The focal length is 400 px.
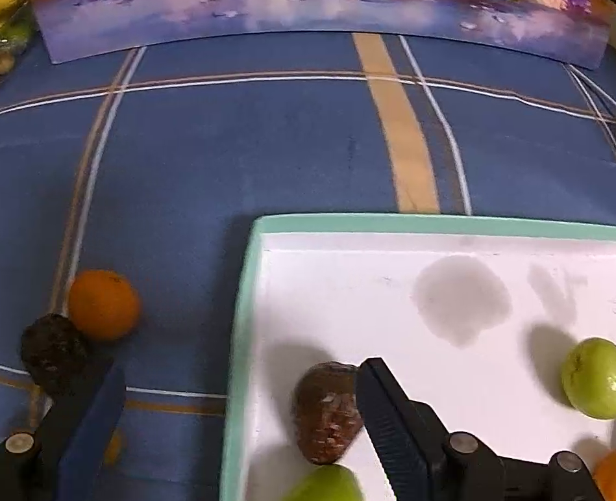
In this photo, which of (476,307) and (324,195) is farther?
(324,195)

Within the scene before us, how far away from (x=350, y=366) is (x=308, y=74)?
21.7 centimetres

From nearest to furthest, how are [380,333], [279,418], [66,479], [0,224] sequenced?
[66,479] → [279,418] → [380,333] → [0,224]

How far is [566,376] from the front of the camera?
0.17 meters

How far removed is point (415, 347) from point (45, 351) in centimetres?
18.2

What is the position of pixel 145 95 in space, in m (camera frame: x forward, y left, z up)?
(0.270, 0.121, 0.121)

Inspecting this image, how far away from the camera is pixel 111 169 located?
0.23 m

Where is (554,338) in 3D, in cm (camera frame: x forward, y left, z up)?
(19.5, -14.5, -4.8)

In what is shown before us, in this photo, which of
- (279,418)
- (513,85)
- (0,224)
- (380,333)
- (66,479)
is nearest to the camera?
(66,479)

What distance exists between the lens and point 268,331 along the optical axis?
192mm

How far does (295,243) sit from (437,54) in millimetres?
230

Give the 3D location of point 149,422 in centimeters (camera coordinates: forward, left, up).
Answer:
(16.9, 7.4, -8.4)

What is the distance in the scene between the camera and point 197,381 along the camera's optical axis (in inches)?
7.11

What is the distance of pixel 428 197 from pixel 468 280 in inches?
2.11

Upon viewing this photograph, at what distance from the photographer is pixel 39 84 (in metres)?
0.29

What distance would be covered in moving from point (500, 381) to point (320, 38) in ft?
0.96

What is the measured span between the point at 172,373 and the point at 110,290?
0.05m

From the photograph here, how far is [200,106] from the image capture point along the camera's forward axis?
10.35 inches

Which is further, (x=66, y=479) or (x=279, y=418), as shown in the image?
(x=279, y=418)

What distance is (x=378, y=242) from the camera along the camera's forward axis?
20.8 cm

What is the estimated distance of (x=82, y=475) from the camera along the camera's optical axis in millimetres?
64

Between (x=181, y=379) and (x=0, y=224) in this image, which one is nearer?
(x=181, y=379)

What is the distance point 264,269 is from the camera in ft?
0.67
